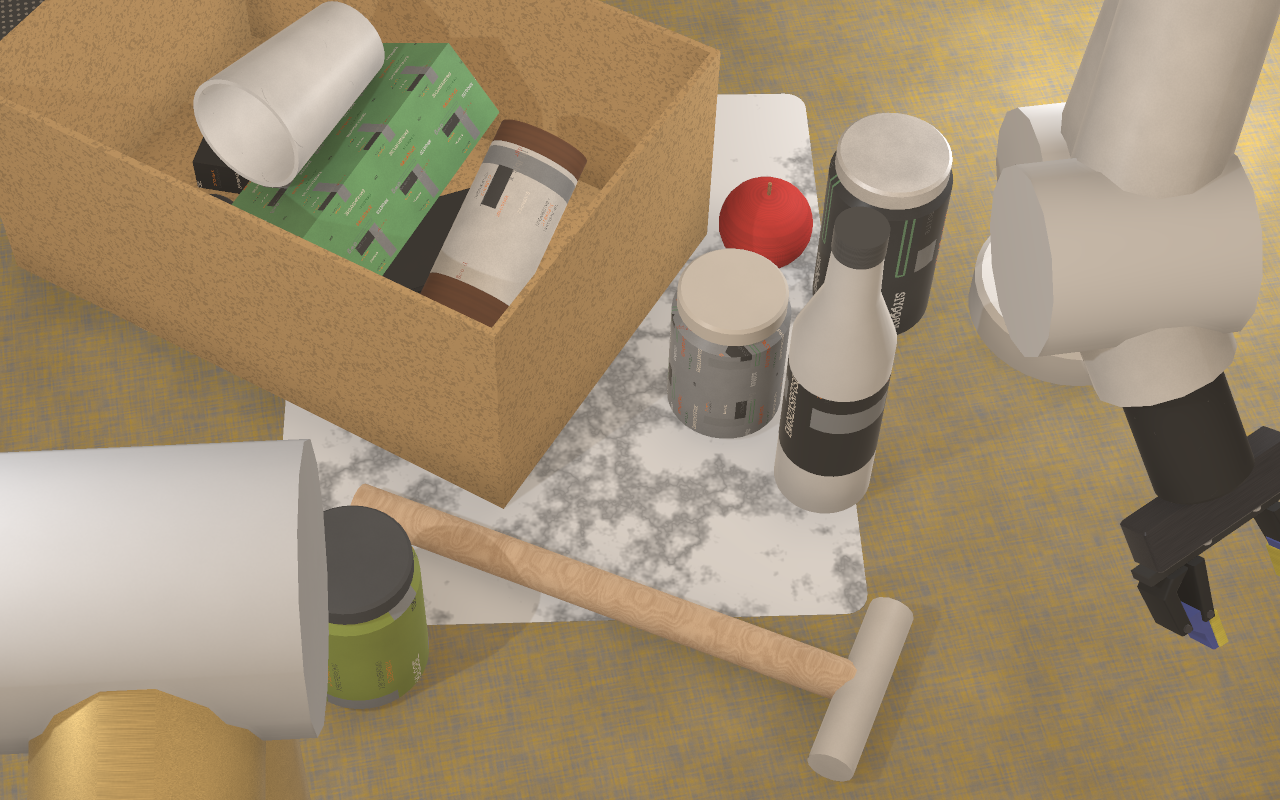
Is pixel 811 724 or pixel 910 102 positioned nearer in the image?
pixel 811 724

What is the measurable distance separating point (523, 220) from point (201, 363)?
231 mm

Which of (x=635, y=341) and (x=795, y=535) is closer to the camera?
(x=795, y=535)

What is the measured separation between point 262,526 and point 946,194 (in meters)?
0.704

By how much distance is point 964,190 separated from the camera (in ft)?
4.721

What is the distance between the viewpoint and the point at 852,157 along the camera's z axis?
1262mm

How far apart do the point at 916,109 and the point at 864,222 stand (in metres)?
0.398

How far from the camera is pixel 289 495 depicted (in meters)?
0.667

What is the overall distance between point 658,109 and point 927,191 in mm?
192

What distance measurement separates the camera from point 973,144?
146.5cm

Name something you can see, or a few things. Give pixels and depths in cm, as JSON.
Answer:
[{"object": "cup", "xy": [294, 88], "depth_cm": 123.7}, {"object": "hammer", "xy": [685, 623], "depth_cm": 120.0}]

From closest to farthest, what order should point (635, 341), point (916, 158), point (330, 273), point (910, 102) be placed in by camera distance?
point (330, 273), point (916, 158), point (635, 341), point (910, 102)

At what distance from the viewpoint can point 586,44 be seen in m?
1.326

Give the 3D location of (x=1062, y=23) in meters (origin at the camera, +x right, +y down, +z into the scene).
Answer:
(0.313, -0.279, 1.541)

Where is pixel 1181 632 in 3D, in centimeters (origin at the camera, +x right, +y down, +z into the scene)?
(28.5, 12.3, 109.5)

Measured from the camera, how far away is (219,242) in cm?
121.7

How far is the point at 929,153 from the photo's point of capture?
126.6 cm

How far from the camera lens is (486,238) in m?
1.285
